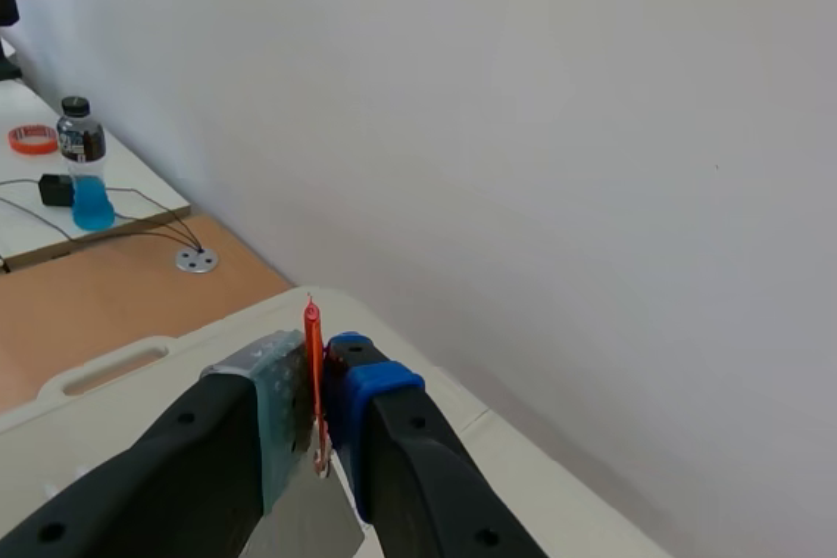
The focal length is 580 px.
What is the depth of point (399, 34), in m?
0.662
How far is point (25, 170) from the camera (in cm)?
108.8
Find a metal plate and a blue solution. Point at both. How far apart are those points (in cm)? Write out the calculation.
Metal plate: pixel (191, 261), depth ≈ 101.1 cm
Blue solution: pixel (93, 211), depth ≈ 100.1 cm
Offset across the image ≈ 19.2 cm
Depth offset = 101.1 - 100.1 = 1.0 cm
Total distance = sqrt(offset across the image^2 + depth offset^2) = sqrt(19.2^2 + 1.0^2) = 19.2 cm
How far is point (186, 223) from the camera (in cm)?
108.7
